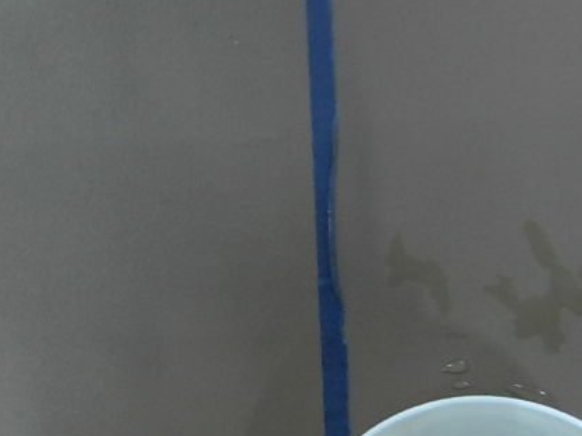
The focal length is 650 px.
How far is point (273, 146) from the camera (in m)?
0.246
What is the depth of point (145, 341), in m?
0.251
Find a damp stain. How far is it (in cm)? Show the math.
Pixel: (408, 268)
Edges: (387, 254), (450, 300)
Size in the image = sqrt((450 - 387)**2 + (300 - 254)**2) = 78 px
True size ~ 2.9 cm
Distance from the camera = focal length * true size / size in the image = 650 * 2.9 / 78 = 24.2 cm
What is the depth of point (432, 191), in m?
0.238
